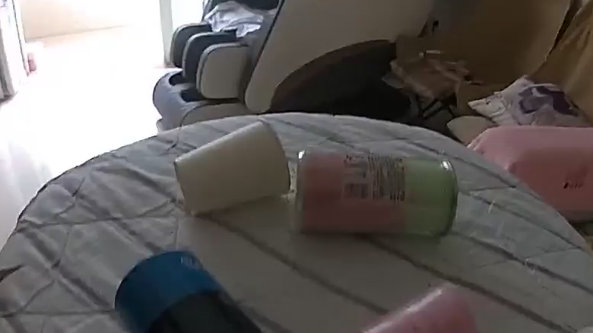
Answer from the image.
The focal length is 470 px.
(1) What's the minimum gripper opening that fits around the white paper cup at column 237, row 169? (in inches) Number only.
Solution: 2.4
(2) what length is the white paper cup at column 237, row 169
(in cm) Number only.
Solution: 9.2
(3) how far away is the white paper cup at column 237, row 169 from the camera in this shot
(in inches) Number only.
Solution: 15.4
